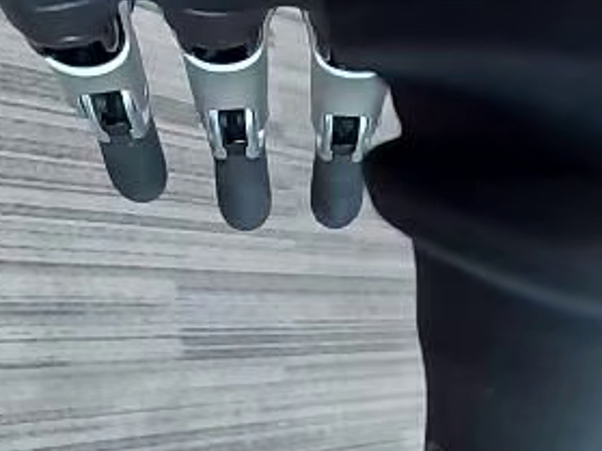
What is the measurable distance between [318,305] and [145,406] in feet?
0.77

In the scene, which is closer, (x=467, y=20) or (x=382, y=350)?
(x=467, y=20)

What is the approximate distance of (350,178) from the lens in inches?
5.99

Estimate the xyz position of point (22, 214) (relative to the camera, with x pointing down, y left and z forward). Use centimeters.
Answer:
(-0.7, 25.7, 64.4)

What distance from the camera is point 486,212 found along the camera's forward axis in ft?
0.20

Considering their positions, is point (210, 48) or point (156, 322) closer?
point (210, 48)

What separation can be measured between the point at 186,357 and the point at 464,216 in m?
0.66

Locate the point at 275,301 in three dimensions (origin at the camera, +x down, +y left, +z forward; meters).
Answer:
(0.088, 0.030, 0.756)

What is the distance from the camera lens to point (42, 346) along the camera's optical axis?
621 millimetres

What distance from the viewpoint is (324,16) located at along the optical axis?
0.236 feet

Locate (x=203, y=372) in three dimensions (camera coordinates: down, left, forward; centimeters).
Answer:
(15.7, 10.3, 69.3)

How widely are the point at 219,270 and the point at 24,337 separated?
8.04 inches

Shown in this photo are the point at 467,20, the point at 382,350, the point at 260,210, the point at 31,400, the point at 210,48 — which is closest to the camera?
the point at 467,20

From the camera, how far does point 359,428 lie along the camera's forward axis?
0.77 m

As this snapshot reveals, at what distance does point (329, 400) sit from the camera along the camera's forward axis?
0.76 m

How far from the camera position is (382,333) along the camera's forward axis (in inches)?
32.50

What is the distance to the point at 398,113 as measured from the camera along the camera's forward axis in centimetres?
7.0

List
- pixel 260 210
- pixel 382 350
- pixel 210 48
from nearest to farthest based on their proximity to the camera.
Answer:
pixel 210 48 → pixel 260 210 → pixel 382 350

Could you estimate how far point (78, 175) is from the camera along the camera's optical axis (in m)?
0.68

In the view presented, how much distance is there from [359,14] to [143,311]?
2.116 feet

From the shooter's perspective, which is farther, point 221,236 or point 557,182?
point 221,236

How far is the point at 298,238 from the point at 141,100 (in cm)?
64.6

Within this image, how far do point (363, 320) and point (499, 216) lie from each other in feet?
2.51
